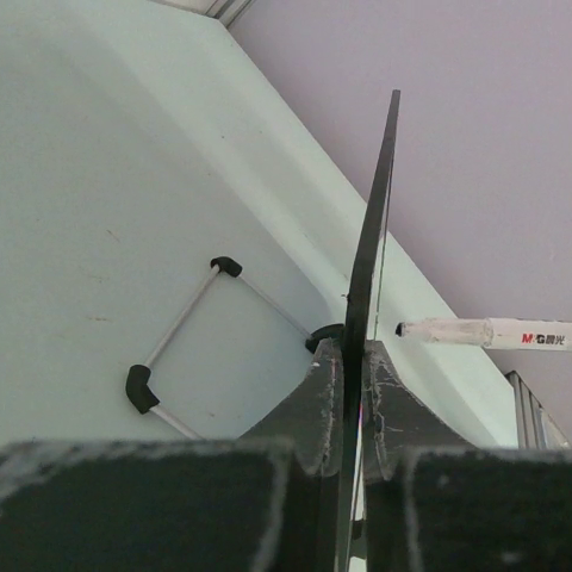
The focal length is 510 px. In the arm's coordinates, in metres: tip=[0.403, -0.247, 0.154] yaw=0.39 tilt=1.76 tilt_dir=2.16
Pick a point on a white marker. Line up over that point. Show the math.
White marker: at (493, 333)
Going straight down, the gripper lands at: (81, 547)
Error right in the picture ≈ 0.035 m
Error up in the picture ≈ 0.016 m
Picture right, in the arm's axes = (cos(yaw), sin(yaw)) = (cos(0.39), sin(0.39)) = (0.925, 0.380)
Picture up, in the arm's axes = (-sin(yaw), cos(yaw)) = (-0.380, 0.925)
Move = error right × picture right + error up × picture up = 0.035 × (0.925, 0.380) + 0.016 × (-0.380, 0.925) = (0.026, 0.028) m
Target = tip + move = (0.403, -0.247) + (0.026, 0.028) = (0.429, -0.219) m
Length of the move = √(0.026² + 0.028²) = 0.038 m
Lined up before moving (within 0.02 m)? 0.038 ≥ 0.02, so no
